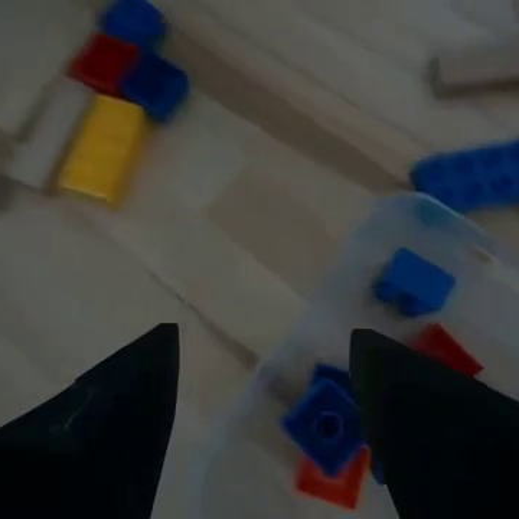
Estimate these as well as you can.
wrist-cam gripper alignment to the orange block at [339, 489] ... 5 centimeters right, 13 centimeters down
end effector to the orange block at [339, 489] axial ... 8 centimeters
the small blue block at [413, 286] lateral offset from the gripper axis ... 8 centimeters right
